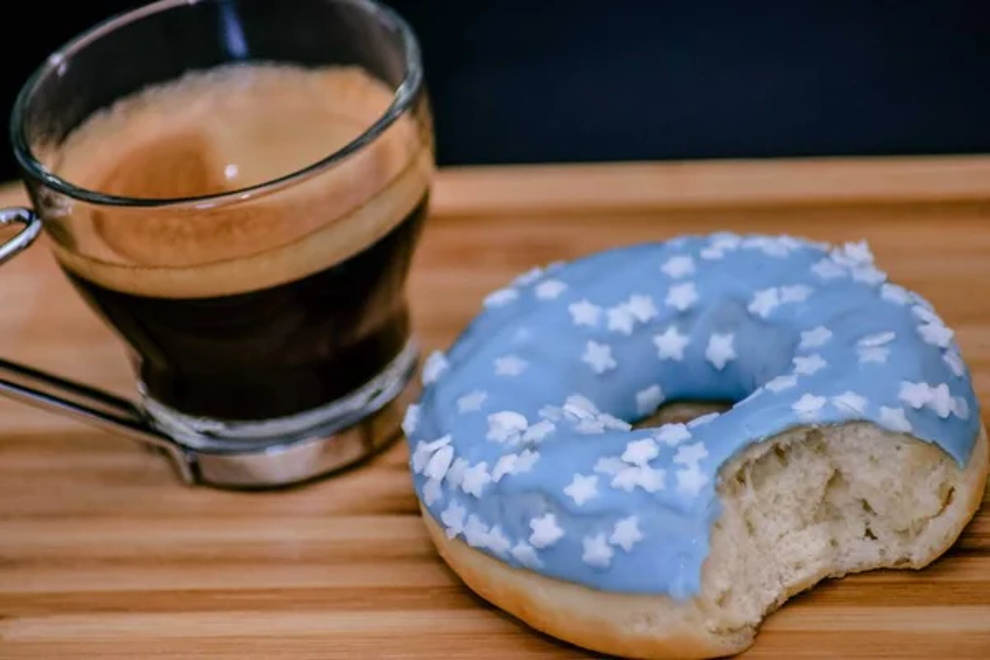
Looking at this photo, what's the depth of the blue glazed donut near (x=642, y=352), in centimeters? No need to be exact. Number only.
33
Give me the range from the camera to the spot at pixel (x=294, y=492). (in centimeters) No need to be exact. Number only.
34
Tell me if the spot at pixel (x=863, y=42) is farther away than the spot at pixel (x=243, y=162). (yes/no)
yes
Distance between the blue glazed donut near (x=642, y=352) and the spot at pixel (x=639, y=474) please
(in centimeters) No need to be exact. Number only.
4
Give the depth of the spot at pixel (x=639, y=474) relative to the camera. (in centimeters) No need to be exact. Number only.
29
How far are the spot at pixel (x=863, y=42) and the spot at pixel (x=294, y=492) from each other, in centimeters? No need to be exact. Number only.
15
